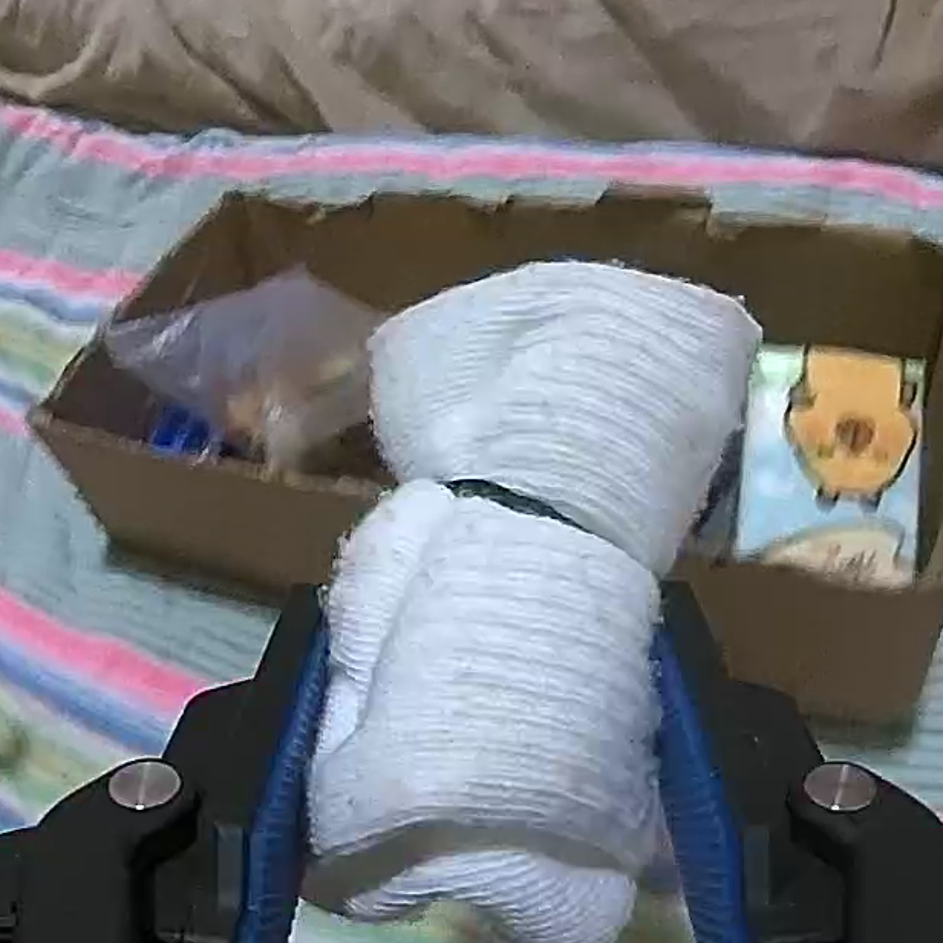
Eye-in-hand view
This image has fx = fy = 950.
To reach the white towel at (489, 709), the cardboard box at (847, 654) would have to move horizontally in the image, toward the left.
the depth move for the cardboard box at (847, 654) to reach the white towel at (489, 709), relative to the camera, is closer
